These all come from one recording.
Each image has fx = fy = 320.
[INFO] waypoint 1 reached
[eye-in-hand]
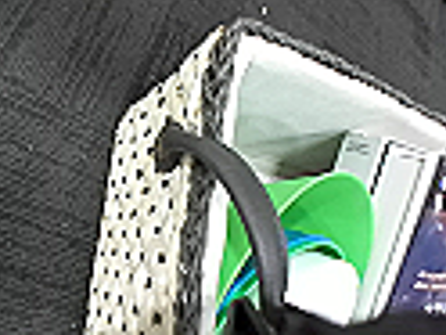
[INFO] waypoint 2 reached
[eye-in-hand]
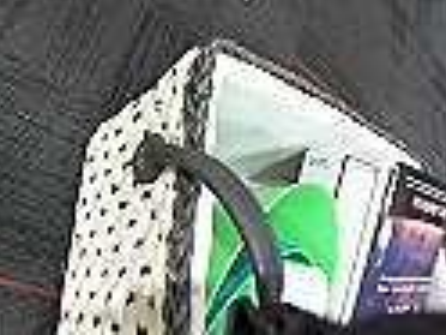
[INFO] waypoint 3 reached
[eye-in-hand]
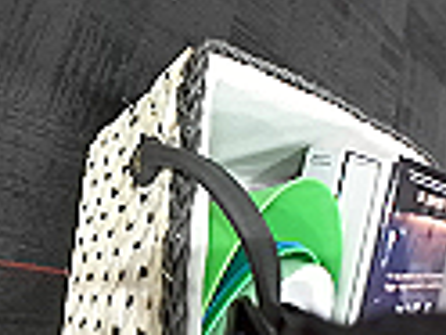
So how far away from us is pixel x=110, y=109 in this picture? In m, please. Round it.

0.47 m

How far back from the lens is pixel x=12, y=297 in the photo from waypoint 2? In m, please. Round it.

0.27 m

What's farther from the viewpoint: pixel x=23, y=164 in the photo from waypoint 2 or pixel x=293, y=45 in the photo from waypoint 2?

pixel x=293, y=45 in the photo from waypoint 2

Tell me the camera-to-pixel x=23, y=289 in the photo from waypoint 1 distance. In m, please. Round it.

0.24 m

